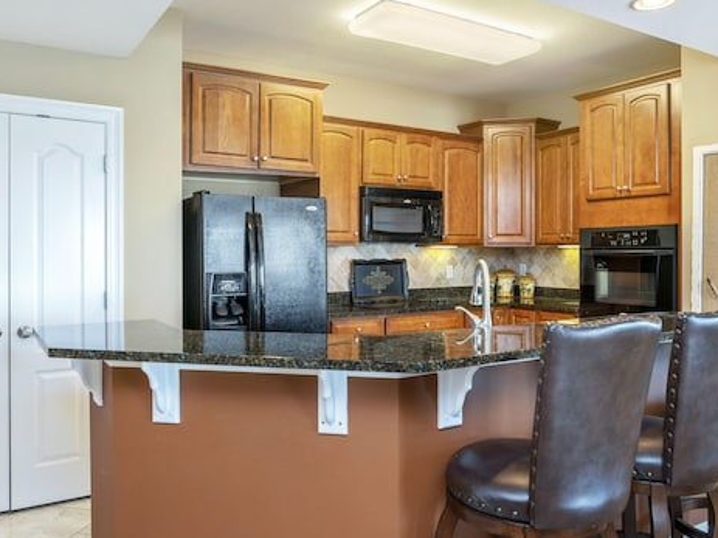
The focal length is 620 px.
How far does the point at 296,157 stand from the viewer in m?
4.03

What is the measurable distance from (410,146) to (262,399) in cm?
338

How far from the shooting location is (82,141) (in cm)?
326

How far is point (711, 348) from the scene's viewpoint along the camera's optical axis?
1752 millimetres

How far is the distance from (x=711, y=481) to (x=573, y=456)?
0.65m

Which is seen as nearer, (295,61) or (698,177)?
(698,177)

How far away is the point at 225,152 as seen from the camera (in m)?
3.76

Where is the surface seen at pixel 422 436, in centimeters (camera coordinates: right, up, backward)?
(18, -47, -175)

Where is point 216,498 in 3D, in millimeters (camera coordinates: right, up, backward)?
(-420, -674, -1826)

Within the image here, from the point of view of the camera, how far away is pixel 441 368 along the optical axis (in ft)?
4.77

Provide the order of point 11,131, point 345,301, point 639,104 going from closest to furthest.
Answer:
point 11,131 < point 639,104 < point 345,301

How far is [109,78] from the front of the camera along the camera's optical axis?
3329mm

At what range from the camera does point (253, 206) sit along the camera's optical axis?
11.6ft

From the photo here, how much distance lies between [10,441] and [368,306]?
2.57 m

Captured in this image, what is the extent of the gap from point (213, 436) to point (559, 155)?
12.8 ft

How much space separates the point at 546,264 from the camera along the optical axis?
5.41 metres

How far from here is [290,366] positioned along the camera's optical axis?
150cm

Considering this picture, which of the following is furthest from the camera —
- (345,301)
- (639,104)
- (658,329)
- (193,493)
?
(345,301)

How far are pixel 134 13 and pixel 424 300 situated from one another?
323cm

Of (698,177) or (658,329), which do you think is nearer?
(658,329)

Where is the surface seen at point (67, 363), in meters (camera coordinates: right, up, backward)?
(-1.52, -0.49, -3.22)

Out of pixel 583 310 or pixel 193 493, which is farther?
pixel 583 310

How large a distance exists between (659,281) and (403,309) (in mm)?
1718
